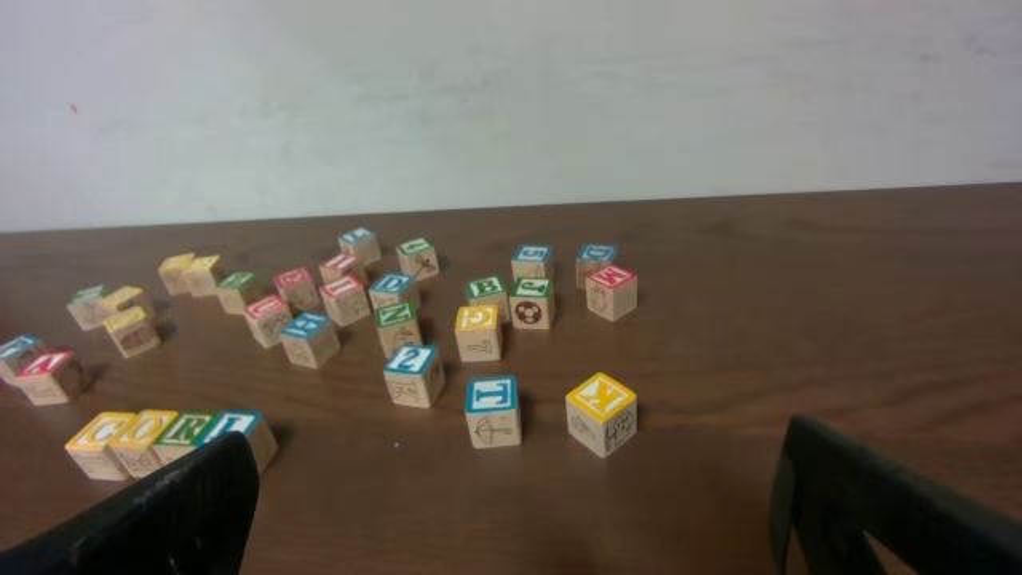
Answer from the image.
I'm about to grab the blue-faced cube @ (491, 398). How wide is it? (Unit: cm) Digits only. -> 3.1
How broad is the blue-edged cube @ (310, 341)? (Unit: cm) Digits only. -> 4.0
the yellow block @ (601, 396) broader than 1 centimeter -> Yes
how far is it the blue-faced cube @ (491, 398) to the blue-edged cube @ (310, 341)
(Unit: cm) Digits only. -> 16.3
Give me the range from the camera to the blue-edged cube @ (310, 341). (Unit: cm) Digits only. -> 39.1
